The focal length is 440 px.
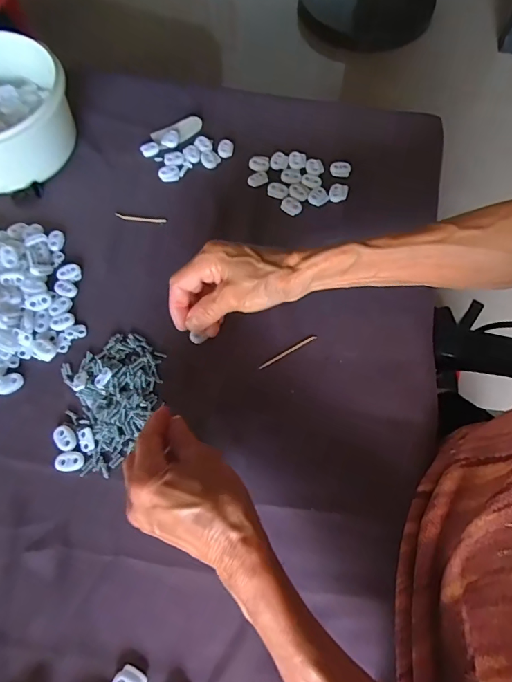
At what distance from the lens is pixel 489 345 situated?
1.396ft

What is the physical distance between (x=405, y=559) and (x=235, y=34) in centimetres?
231.2

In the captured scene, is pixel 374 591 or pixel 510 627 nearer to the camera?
pixel 510 627

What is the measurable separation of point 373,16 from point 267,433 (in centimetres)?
139.4

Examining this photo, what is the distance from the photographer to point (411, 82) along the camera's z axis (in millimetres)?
1471

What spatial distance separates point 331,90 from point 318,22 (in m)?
0.248

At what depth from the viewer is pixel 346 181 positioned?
1.560 feet

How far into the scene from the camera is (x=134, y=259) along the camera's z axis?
0.446m

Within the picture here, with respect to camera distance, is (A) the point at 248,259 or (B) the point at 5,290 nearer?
(A) the point at 248,259

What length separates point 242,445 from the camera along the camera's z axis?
0.367m

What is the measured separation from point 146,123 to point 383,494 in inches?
18.24

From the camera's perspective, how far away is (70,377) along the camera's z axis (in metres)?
0.387

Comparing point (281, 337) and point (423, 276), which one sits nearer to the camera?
point (423, 276)

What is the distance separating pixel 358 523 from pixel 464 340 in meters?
0.208

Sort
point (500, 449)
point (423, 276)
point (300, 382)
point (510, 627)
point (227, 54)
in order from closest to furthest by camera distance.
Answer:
1. point (510, 627)
2. point (500, 449)
3. point (423, 276)
4. point (300, 382)
5. point (227, 54)

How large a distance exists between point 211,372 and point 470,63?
156.9 cm

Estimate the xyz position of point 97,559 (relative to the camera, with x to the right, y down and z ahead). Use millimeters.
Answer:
(-120, 166, 334)

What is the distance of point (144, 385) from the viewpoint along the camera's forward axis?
38.4 centimetres

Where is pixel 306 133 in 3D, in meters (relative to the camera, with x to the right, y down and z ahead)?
(0.056, -0.231, 0.492)

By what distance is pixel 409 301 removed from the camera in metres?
0.409

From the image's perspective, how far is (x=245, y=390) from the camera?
38.5cm

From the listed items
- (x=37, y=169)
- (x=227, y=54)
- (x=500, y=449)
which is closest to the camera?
(x=500, y=449)

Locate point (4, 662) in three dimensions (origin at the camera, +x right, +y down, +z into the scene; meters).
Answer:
(-0.175, 0.223, 0.307)
